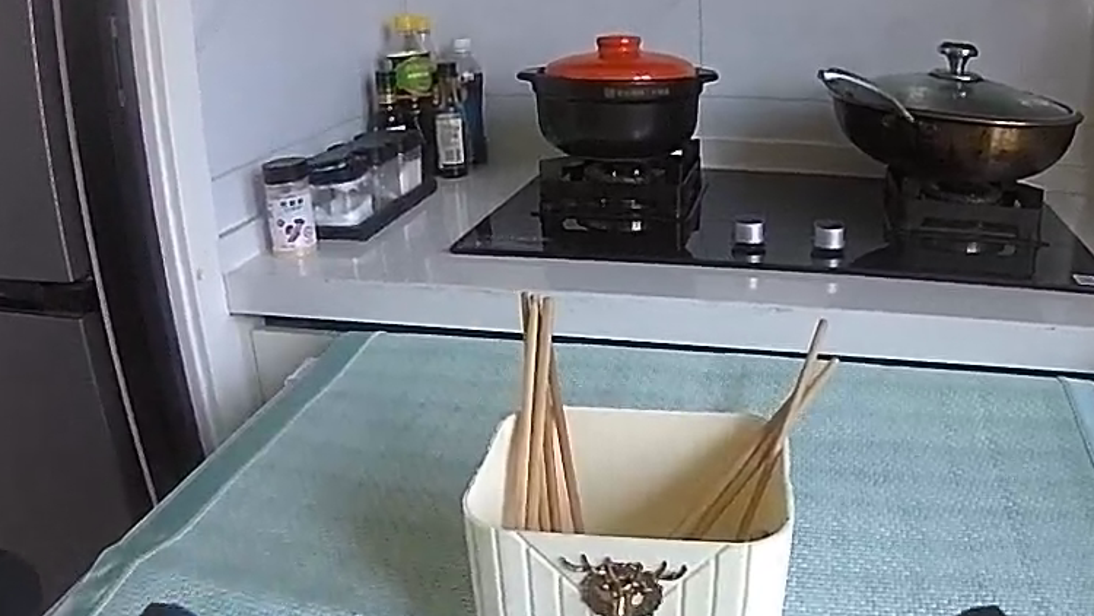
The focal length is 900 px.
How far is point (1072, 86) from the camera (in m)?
1.175
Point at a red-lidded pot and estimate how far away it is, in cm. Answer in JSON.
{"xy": [613, 102], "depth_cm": 103.7}
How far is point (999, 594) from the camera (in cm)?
52.7
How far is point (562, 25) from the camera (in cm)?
134.3
